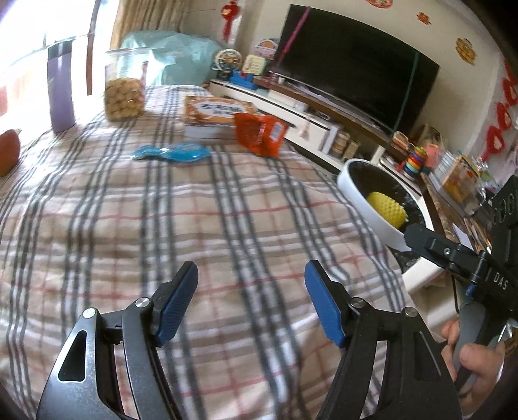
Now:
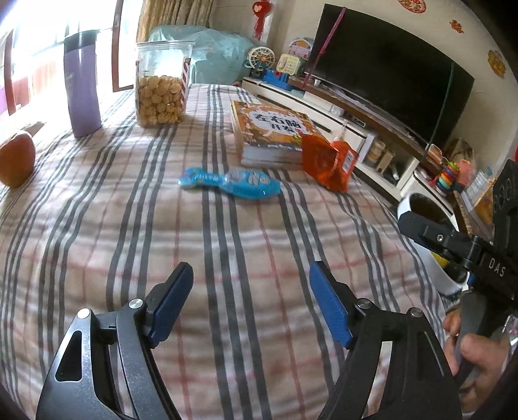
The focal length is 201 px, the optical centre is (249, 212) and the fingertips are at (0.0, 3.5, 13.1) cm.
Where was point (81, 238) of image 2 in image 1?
[55, 198]
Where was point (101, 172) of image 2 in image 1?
[74, 155]
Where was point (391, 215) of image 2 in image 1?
[325, 177]
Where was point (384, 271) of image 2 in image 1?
[313, 219]
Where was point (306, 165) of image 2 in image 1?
[239, 139]
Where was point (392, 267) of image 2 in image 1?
[323, 217]
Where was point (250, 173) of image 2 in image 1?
[186, 144]
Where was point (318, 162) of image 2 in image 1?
[249, 134]
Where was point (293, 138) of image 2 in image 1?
[232, 119]
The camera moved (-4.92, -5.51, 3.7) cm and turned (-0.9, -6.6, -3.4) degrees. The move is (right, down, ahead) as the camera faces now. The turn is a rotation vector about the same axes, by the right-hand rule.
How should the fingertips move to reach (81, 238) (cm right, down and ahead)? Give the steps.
Match in image 1: (55, 198)
Lens distortion: too large to triangulate
Estimated depth ≈ 13.2 cm
Right of the camera ≈ -15.0 cm
Down from the camera ≈ 2.3 cm
From the fingertips = (right, down, depth) − fingertips = (-15.0, 2.3, 13.2) − (0.0, 3.5, 13.1) = (-15.0, -1.2, 0.1) cm
Is that point where the fingertips would close? no
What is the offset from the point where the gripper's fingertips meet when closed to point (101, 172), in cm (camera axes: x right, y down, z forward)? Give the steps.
Match in image 1: (74, 155)
Lens distortion: too large to triangulate
Estimated depth ≈ 19.8 cm
Right of the camera ≈ -18.6 cm
Down from the camera ≈ -5.1 cm
From the fingertips = (right, down, depth) − fingertips = (-18.6, -5.1, 19.8) − (0.0, 3.5, 13.1) = (-18.6, -8.6, 6.7) cm
Is that point where the fingertips would close? no
